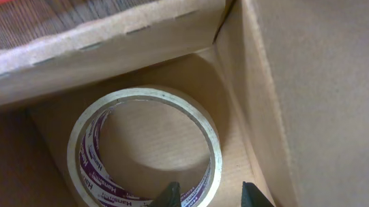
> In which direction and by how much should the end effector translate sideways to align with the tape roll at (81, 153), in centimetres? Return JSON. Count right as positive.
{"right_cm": -7.9}
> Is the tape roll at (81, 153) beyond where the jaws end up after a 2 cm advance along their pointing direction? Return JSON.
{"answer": true}
